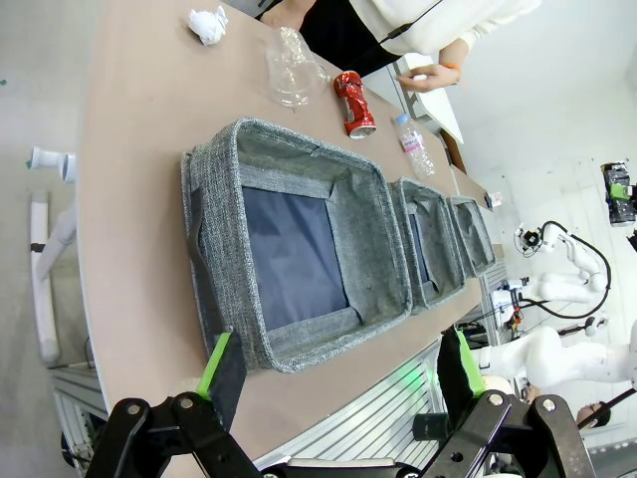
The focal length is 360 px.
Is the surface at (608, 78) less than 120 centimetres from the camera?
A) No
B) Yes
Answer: A
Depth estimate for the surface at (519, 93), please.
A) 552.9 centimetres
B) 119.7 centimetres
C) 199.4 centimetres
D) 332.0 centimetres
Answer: D
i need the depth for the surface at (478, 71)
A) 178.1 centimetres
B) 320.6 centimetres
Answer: B
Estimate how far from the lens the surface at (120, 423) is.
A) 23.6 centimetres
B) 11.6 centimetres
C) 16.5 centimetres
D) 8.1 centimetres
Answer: D
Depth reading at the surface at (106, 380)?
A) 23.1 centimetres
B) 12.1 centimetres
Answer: A
